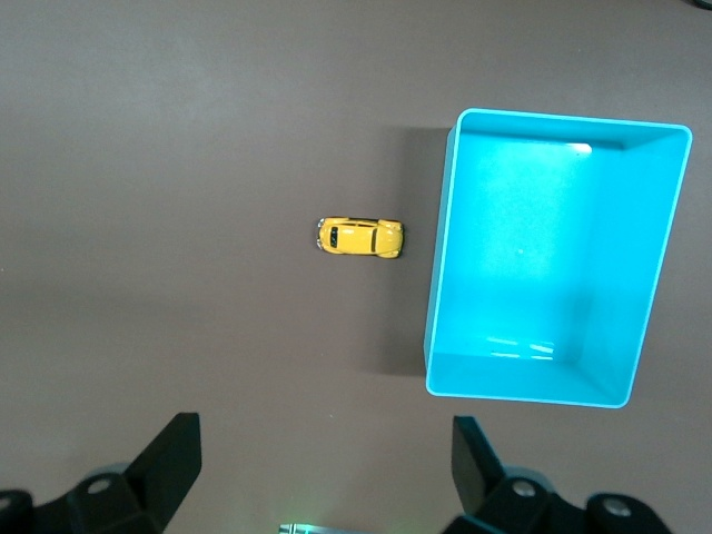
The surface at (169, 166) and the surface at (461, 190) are 37.3 cm apart.
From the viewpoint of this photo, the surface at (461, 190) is 54.8 cm away.
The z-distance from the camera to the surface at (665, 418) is 61.4 cm.
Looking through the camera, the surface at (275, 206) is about 55.7 cm away.
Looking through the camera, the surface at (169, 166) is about 54.7 cm away.
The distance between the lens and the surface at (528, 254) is 56.4 cm.
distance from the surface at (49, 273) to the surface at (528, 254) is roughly 64.6 cm
